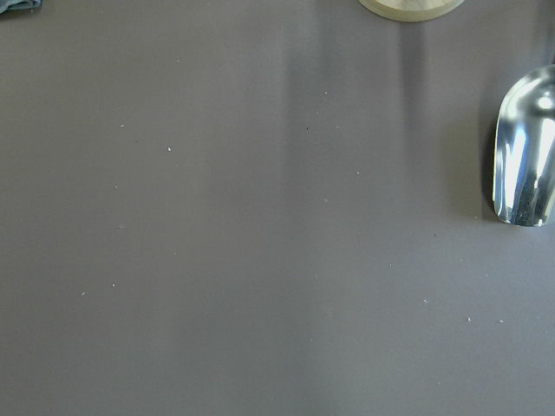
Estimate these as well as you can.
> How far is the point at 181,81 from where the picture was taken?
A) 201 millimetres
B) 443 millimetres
B
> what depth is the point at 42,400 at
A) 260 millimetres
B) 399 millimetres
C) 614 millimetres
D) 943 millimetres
B
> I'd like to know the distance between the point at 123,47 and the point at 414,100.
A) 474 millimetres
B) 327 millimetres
B
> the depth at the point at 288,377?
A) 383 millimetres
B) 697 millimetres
A
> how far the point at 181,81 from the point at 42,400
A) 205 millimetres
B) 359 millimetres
B
